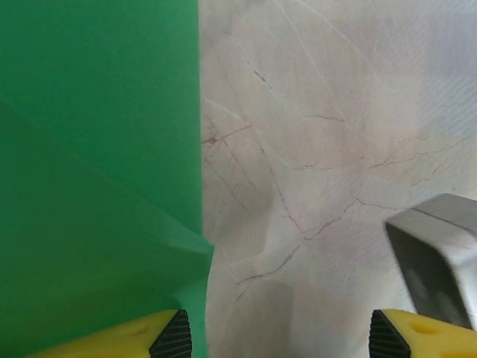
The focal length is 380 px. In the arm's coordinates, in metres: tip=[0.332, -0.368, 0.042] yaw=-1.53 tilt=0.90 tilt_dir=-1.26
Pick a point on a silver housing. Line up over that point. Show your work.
Silver housing: pixel (461, 256)
Going straight down, the gripper lands at: (214, 297)
Error right in the picture: about 0.025 m
Error up in the picture: about 0.019 m
Picture right, in the arm's axes = (cos(yaw), sin(yaw)) = (cos(-1.53), sin(-1.53)) = (0.041, -0.999)
Picture up, in the arm's axes = (-sin(yaw), cos(yaw)) = (0.999, 0.041)
Move = error right * picture right + error up * picture up = 0.025 * (0.041, -0.999) + 0.019 * (0.999, 0.041) = (0.020, -0.024) m
New position = tip + move = (0.332, -0.368) + (0.020, -0.024) = (0.352, -0.392) m
Distance to move = sqrt(0.020^2 + (-0.024)^2) = 0.031 m
Lined up to begin with (within 0.02 m)? 0.031 >= 0.02, so no
